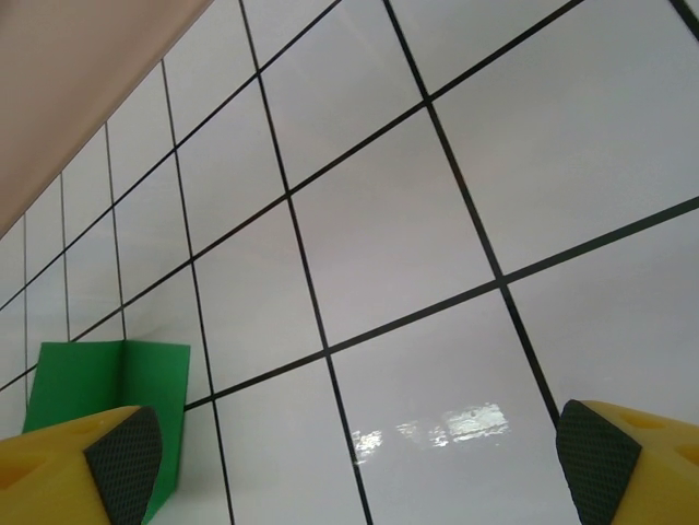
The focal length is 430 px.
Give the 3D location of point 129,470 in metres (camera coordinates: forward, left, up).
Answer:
(0.082, 0.042, -0.039)

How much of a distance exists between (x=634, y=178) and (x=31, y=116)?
0.539 metres

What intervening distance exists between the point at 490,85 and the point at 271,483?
24.0cm

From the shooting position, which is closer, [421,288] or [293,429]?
[421,288]

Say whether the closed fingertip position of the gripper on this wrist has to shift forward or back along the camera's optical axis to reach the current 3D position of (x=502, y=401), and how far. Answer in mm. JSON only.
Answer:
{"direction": "forward", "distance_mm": 86}

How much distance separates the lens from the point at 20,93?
1.376 ft

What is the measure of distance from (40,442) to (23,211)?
59.8cm

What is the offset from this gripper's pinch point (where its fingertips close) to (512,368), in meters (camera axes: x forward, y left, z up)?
(0.086, -0.066, -0.008)

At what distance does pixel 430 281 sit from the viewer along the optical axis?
205 millimetres

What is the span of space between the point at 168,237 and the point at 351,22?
205 mm

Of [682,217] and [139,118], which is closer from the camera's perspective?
[682,217]

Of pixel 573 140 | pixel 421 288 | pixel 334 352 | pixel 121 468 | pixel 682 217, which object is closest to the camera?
pixel 121 468

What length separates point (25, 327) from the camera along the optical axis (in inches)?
18.86

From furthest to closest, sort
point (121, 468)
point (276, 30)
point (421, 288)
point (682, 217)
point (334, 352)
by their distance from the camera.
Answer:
point (276, 30) → point (334, 352) → point (421, 288) → point (682, 217) → point (121, 468)

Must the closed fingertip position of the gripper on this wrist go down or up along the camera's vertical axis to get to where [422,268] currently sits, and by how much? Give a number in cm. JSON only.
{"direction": "up", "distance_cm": 3.4}

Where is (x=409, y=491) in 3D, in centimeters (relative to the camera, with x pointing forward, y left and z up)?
(19.8, -2.8, -10.3)

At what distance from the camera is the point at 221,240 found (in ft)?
0.983

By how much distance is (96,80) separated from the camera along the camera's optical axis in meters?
0.422

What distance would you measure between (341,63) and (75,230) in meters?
0.338

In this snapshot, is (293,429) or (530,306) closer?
(530,306)

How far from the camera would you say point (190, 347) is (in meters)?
0.304

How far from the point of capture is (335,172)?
248mm

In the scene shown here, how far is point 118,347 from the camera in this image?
1.153 feet

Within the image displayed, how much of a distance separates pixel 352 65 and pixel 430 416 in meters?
0.198

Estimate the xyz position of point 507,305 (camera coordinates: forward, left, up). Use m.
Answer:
(0.184, -0.068, -0.016)

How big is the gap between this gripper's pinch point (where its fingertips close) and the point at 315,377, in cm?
14.8

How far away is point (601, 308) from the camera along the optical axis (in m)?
0.163
